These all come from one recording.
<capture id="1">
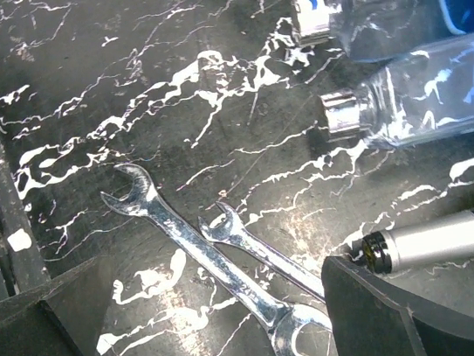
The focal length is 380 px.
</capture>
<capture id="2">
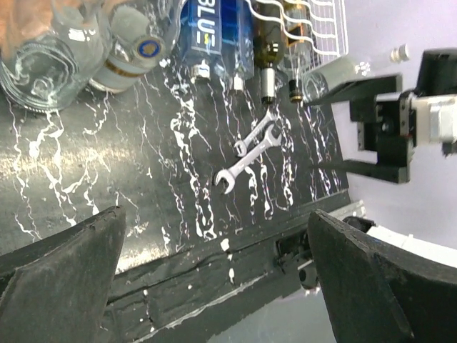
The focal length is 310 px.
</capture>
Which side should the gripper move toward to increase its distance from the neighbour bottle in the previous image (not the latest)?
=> Left
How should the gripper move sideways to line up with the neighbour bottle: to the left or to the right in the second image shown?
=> Left
